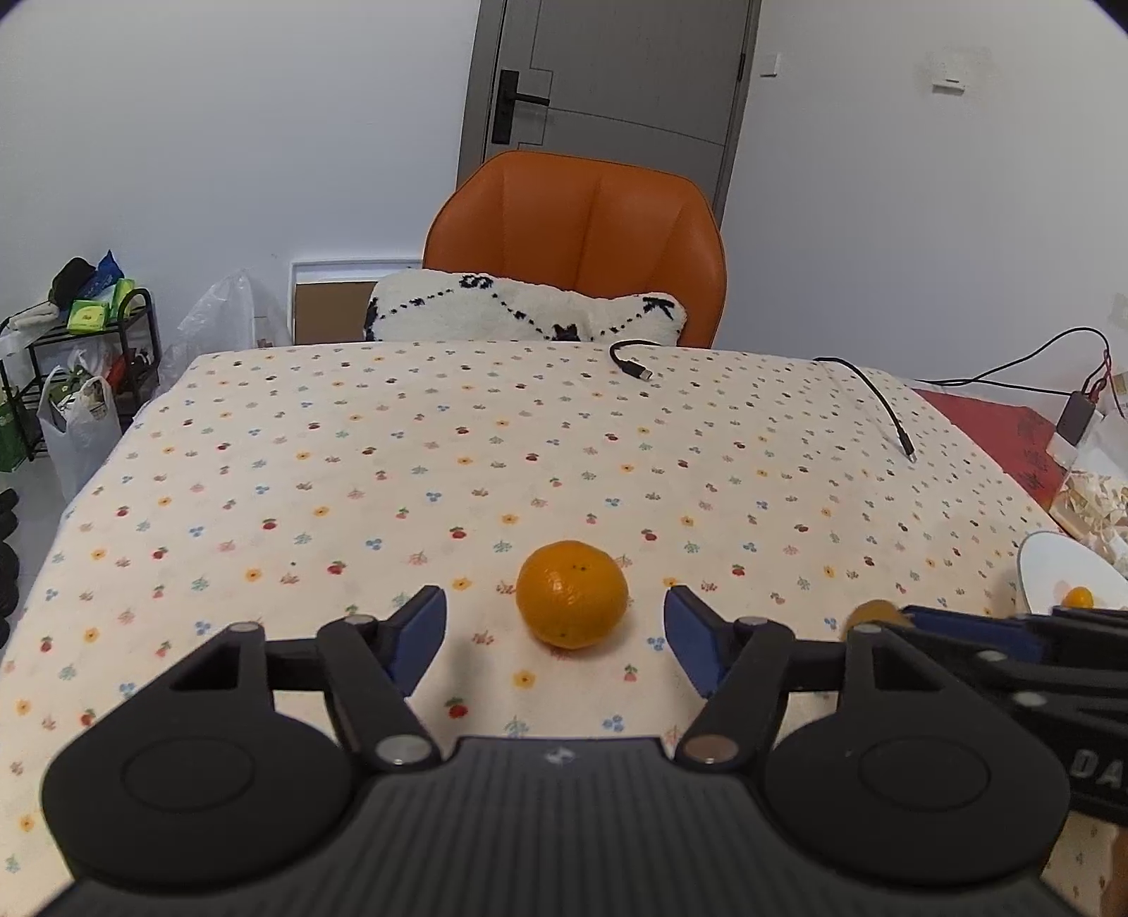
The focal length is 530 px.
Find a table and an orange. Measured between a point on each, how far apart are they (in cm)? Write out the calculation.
Table: at (352, 451), depth ≈ 26.6 cm
Orange: at (571, 592), depth ≈ 17.1 cm
Offset in the image plane ≈ 12.5 cm
Depth offset = 26.6 − 17.1 = 9.5 cm
Distance = √(offset in the image plane² + depth offset²) = √(12.5² + 9.5²) = 15.7 cm
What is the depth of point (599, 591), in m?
0.174
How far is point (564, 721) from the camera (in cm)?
16.0
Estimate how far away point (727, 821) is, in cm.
4.6
